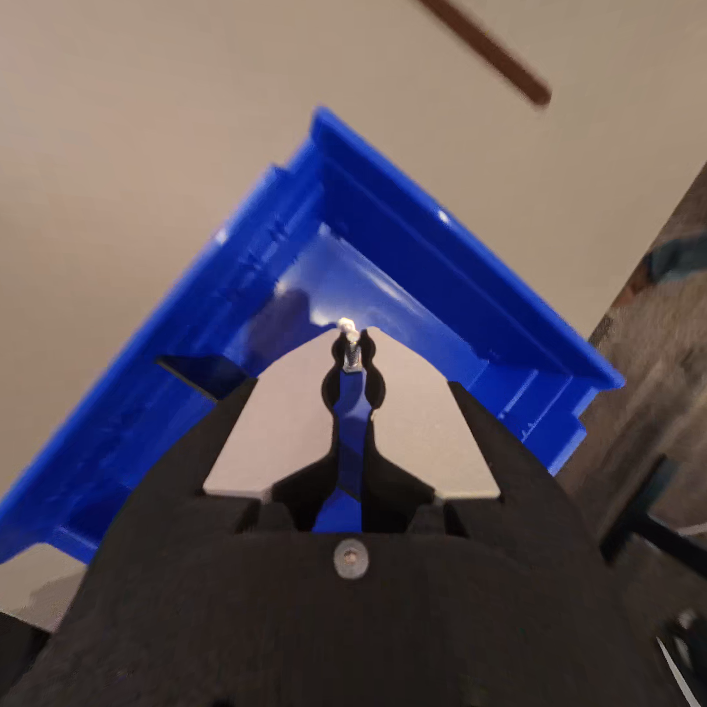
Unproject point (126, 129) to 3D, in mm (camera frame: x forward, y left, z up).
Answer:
(215, 165, 162)

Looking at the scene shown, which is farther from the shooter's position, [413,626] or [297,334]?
[297,334]

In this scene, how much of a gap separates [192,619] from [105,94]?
0.319m

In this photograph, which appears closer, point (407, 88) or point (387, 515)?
point (387, 515)

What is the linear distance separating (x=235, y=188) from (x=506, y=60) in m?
0.243

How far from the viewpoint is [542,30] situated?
24.3cm

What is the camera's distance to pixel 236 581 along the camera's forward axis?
0.151ft

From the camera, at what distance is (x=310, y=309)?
238mm

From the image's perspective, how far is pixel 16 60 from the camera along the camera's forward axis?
204 millimetres

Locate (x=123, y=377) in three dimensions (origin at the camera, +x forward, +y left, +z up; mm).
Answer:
(139, 108, -11)

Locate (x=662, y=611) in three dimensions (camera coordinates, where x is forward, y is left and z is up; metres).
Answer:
(1.257, -1.312, -1.092)

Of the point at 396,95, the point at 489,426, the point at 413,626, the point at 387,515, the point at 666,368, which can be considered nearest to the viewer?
the point at 413,626

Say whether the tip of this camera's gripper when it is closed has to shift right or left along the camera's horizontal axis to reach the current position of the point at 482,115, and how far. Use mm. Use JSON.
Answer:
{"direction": "right", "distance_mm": 106}

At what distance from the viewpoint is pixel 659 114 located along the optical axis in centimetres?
26.1

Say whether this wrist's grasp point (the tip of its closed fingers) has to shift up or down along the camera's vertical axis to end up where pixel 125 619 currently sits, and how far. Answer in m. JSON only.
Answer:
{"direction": "down", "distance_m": 0.047}

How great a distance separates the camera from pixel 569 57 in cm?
24.8

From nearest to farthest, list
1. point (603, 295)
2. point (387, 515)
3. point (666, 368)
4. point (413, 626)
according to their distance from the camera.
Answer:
1. point (413, 626)
2. point (387, 515)
3. point (603, 295)
4. point (666, 368)

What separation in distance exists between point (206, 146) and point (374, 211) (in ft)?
0.492

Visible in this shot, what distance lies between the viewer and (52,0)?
0.667 feet

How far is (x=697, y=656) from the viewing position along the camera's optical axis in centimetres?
120.7

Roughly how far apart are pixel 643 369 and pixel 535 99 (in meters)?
1.328

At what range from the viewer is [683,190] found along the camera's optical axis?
0.269 metres

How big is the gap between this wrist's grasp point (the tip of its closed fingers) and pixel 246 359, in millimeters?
125

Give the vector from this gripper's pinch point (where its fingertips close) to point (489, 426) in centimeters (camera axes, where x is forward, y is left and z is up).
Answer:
(-6.4, -3.6, -2.9)

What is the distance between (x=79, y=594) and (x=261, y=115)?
0.283m

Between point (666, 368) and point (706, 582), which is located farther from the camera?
point (706, 582)

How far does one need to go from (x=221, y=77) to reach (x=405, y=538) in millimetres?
309
